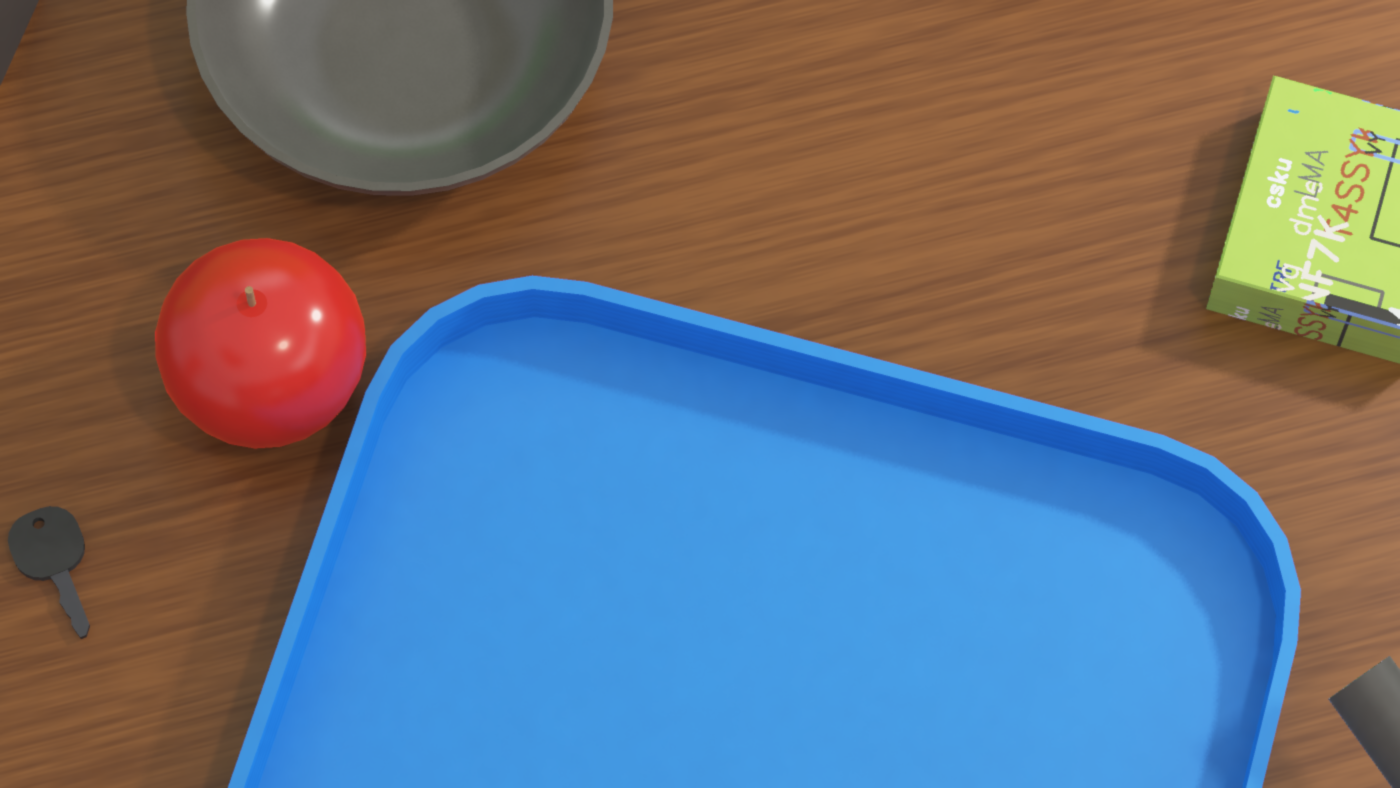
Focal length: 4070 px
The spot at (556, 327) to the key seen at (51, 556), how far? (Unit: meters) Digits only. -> 0.18
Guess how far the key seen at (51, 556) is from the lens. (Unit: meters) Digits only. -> 1.31
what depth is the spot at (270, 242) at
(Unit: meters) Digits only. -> 1.30
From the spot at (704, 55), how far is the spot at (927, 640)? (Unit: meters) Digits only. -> 0.22
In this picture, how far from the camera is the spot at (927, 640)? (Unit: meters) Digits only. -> 1.30
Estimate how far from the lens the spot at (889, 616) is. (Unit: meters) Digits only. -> 1.30
